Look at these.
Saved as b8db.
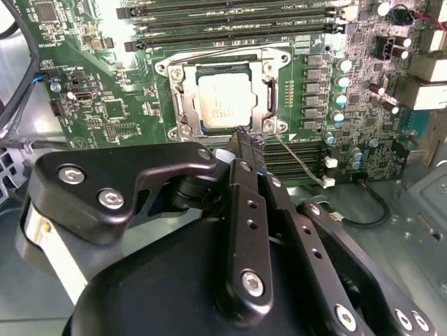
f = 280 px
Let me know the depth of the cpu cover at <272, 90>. 8.6 in
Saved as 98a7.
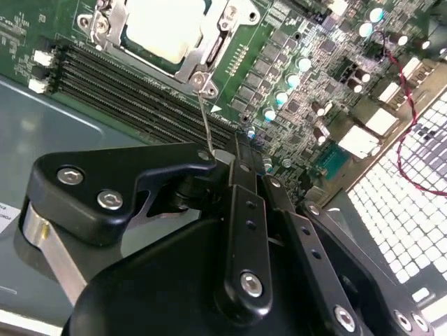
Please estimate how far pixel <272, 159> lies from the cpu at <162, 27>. 4.9 in
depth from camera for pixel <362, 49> 7.2 in
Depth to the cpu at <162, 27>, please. 6.8 in
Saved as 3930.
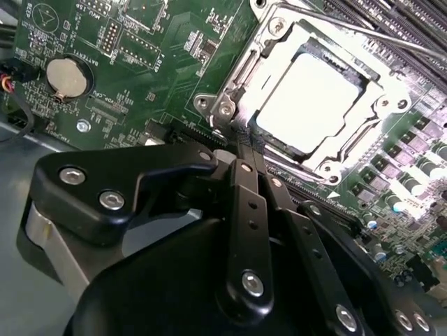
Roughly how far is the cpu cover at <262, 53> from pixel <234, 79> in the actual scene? 0.7 in
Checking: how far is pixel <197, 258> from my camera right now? 2.8 in
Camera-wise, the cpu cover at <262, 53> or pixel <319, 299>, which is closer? pixel <319, 299>
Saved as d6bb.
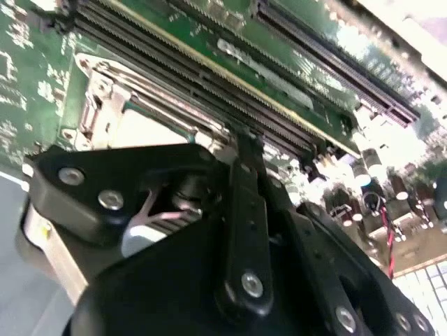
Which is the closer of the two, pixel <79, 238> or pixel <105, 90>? pixel <79, 238>
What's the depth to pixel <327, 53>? 4.4 in
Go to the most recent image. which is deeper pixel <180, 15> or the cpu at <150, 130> the cpu at <150, 130>
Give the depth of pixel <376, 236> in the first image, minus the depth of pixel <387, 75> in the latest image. 3.4 in
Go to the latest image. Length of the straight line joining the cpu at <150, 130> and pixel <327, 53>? 3.8 in
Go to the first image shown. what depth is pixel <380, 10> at 7.3 in
